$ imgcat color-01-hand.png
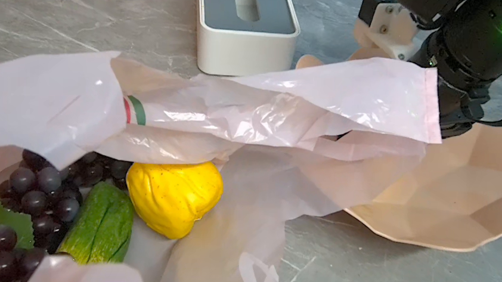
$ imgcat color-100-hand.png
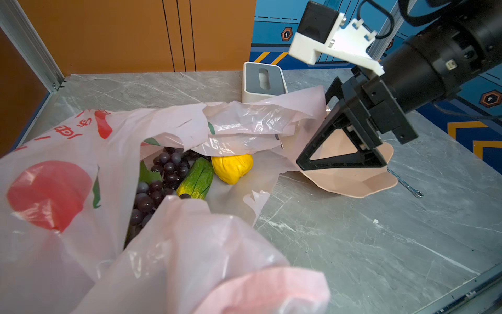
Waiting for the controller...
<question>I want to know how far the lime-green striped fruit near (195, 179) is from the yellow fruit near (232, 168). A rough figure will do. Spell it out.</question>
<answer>Six centimetres</answer>
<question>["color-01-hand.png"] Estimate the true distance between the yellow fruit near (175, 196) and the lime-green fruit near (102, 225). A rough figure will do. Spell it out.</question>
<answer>Six centimetres</answer>
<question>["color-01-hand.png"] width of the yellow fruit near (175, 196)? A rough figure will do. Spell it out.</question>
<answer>Seven centimetres</answer>
